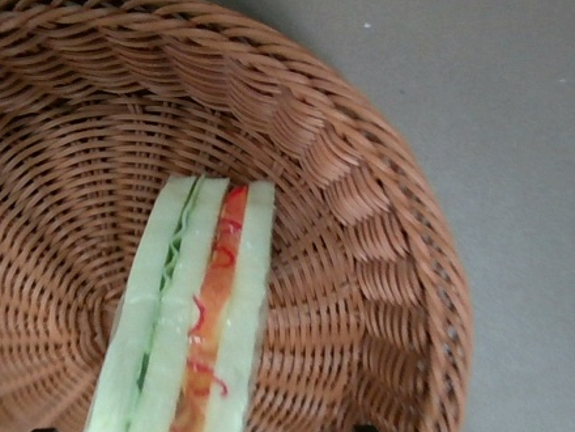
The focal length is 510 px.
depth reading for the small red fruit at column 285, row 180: Not visible.
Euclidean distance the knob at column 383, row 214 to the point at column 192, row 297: Not visible.
the point at column 86, row 249 depth value: 23.2 centimeters.
camera range to the sandwich at column 191, row 358: 16.0 centimeters.
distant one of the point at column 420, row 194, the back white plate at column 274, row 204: Not in view.
